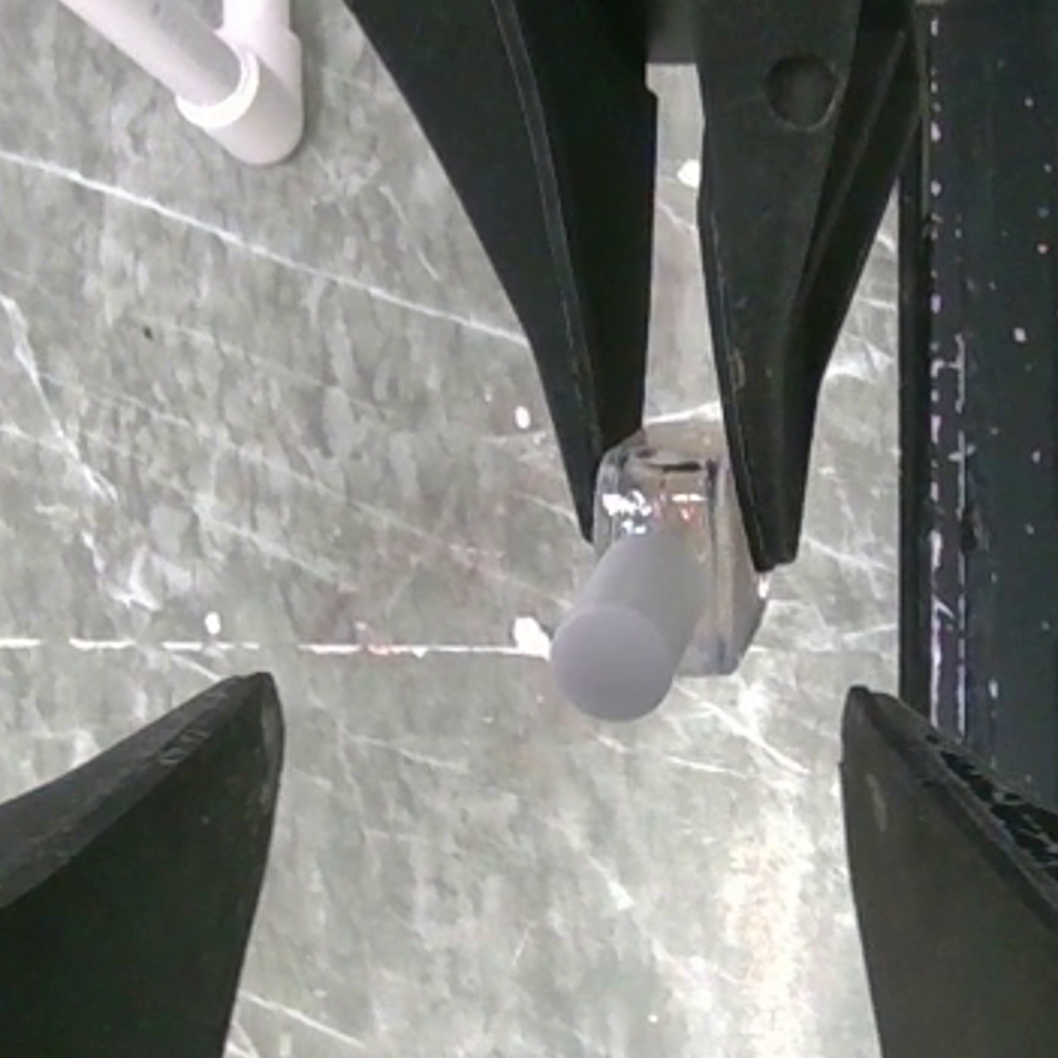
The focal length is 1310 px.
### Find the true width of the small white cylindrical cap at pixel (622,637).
1.5 cm.

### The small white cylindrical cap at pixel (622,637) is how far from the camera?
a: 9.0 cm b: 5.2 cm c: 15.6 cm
c

